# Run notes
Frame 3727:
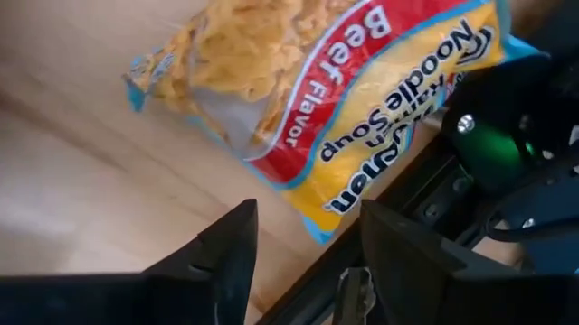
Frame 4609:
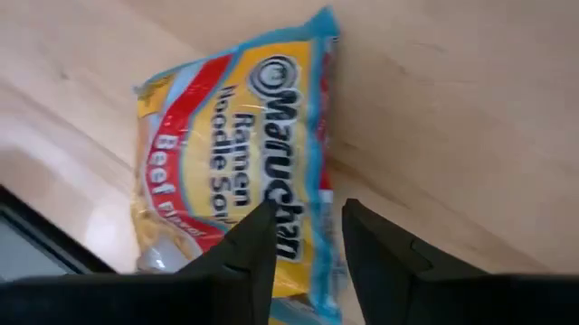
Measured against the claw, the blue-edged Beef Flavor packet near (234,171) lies left.
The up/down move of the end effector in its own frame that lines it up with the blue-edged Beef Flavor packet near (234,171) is 0.012 m up.
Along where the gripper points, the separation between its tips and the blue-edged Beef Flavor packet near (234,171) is 0.010 m.
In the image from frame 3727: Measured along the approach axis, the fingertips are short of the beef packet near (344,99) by 0.008 m.
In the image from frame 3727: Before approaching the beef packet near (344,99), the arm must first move 0.009 m right and 0.041 m up.
